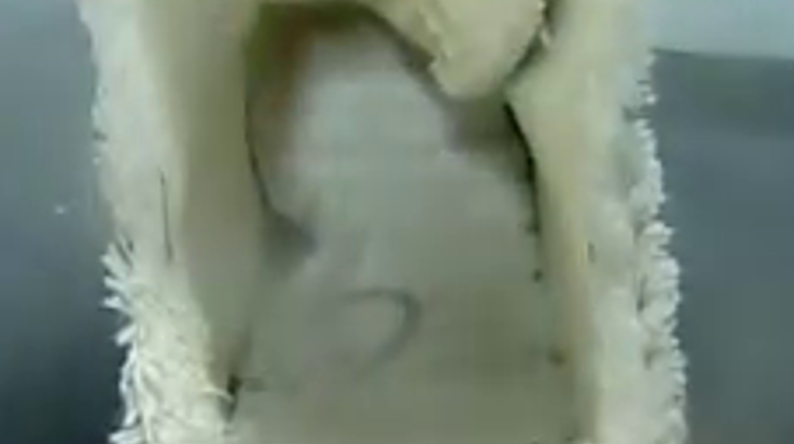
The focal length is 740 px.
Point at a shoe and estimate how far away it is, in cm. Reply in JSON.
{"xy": [397, 403], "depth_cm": 12.1}
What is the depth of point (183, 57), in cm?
11.6
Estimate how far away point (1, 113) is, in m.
0.247
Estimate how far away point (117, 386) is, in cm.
14.3
